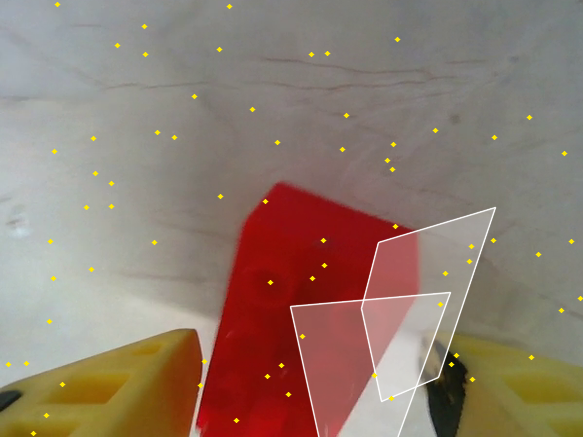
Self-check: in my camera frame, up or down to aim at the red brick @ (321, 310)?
Go up to aim at the red brick @ (321, 310).
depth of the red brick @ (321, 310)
Roughly 7 cm.
